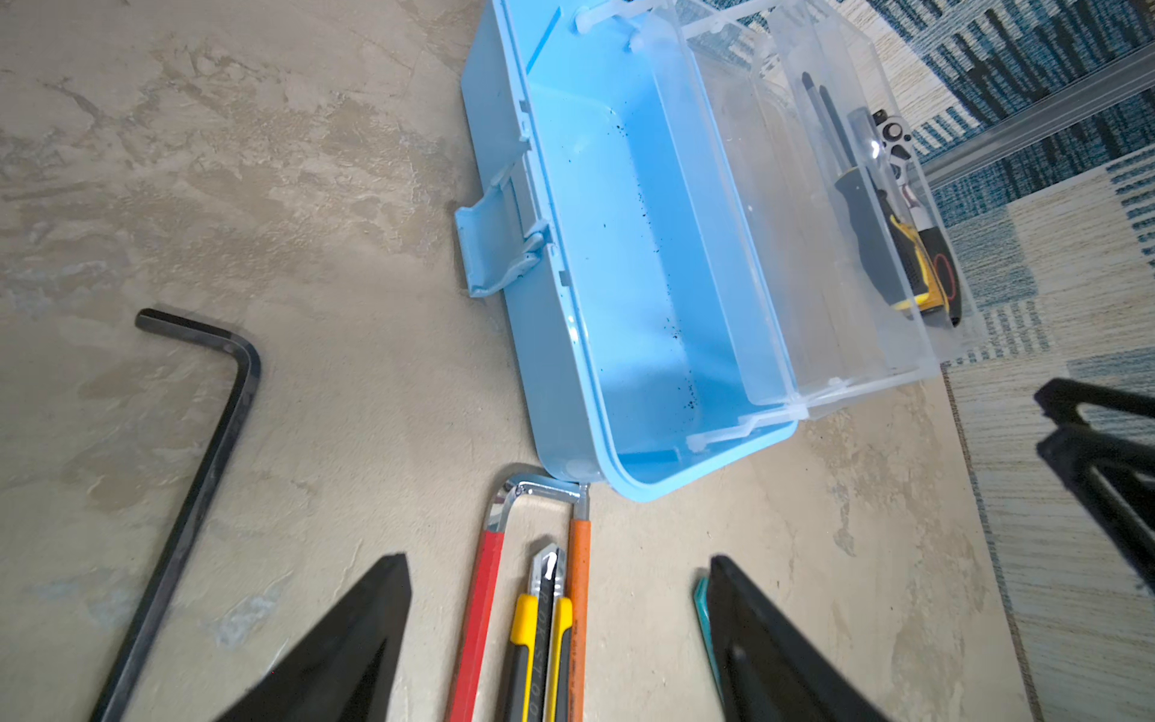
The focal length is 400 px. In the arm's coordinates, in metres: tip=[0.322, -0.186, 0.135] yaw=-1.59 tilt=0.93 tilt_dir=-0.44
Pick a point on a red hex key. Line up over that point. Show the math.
Red hex key: pixel (482, 612)
Where the gripper would land: (427, 547)
Offset right in the image ≈ 0.026 m
Offset up in the image ≈ -0.027 m
Image right, in the arm's axes = (cos(yaw), sin(yaw)) = (cos(-1.59), sin(-1.59)) = (-0.019, -1.000)
Image up, in the arm's axes = (-sin(yaw), cos(yaw)) = (1.000, -0.019)
Move = offset right × image right + offset up × image up = 0.026 × (-0.019, -1.000) + (-0.027) × (1.000, -0.019) = (-0.027, -0.025) m
Target = tip + move = (0.322, -0.186) + (-0.027, -0.025) = (0.295, -0.211) m
Length of the move = √((-0.027)² + (-0.025)²) = 0.037 m
Lined up to begin with (within 0.02 m)? 0.037 ≥ 0.02, so no
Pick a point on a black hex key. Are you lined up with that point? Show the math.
Black hex key: pixel (198, 502)
Where the gripper would land: (427, 547)
Offset right in the image ≈ -0.088 m
Offset up in the image ≈ 0.017 m
Image right, in the arm's axes = (cos(yaw), sin(yaw)) = (cos(-1.59), sin(-1.59)) = (-0.019, -1.000)
Image up, in the arm's axes = (-sin(yaw), cos(yaw)) = (1.000, -0.019)
Move = offset right × image right + offset up × image up = -0.088 × (-0.019, -1.000) + 0.017 × (1.000, -0.019) = (0.019, 0.088) m
Target = tip + move = (0.322, -0.186) + (0.019, 0.088) = (0.341, -0.098) m
Length of the move = √(0.019² + 0.088²) = 0.090 m
Lined up (within 0.02 m)? 0.090 ≥ 0.02, so no
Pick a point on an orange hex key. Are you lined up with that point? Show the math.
Orange hex key: pixel (578, 594)
Where the gripper would land: (427, 547)
Offset right in the image ≈ 0.077 m
Offset up in the image ≈ -0.024 m
Image right, in the arm's axes = (cos(yaw), sin(yaw)) = (cos(-1.59), sin(-1.59)) = (-0.019, -1.000)
Image up, in the arm's axes = (-sin(yaw), cos(yaw)) = (1.000, -0.019)
Move = offset right × image right + offset up × image up = 0.077 × (-0.019, -1.000) + (-0.024) × (1.000, -0.019) = (-0.025, -0.077) m
Target = tip + move = (0.322, -0.186) + (-0.025, -0.077) = (0.297, -0.263) m
Length of the move = √((-0.025)² + (-0.077)²) = 0.081 m
Lined up (within 0.02 m)? 0.081 ≥ 0.02, so no
